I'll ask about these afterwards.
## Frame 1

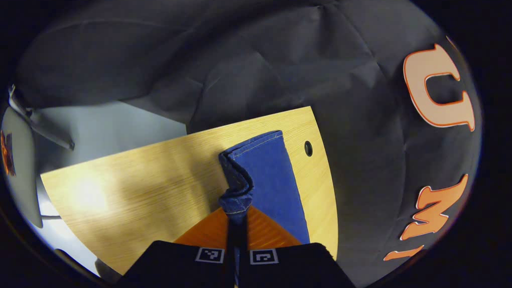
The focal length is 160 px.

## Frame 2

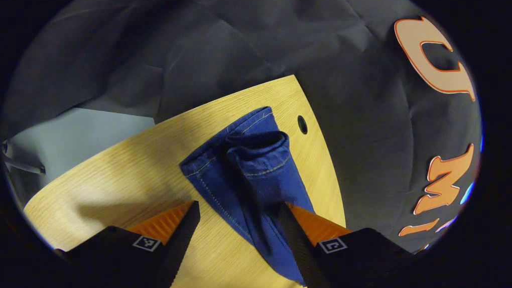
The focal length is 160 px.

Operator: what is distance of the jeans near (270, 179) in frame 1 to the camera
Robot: Approx. 368 millimetres.
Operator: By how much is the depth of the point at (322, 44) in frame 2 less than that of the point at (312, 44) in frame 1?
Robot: 125 millimetres.
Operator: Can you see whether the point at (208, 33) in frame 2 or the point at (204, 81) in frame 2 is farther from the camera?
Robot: The point at (204, 81) in frame 2.
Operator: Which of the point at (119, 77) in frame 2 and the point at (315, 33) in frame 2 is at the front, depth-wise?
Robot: The point at (119, 77) in frame 2.
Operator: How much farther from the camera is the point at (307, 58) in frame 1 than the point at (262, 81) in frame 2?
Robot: 74 millimetres.
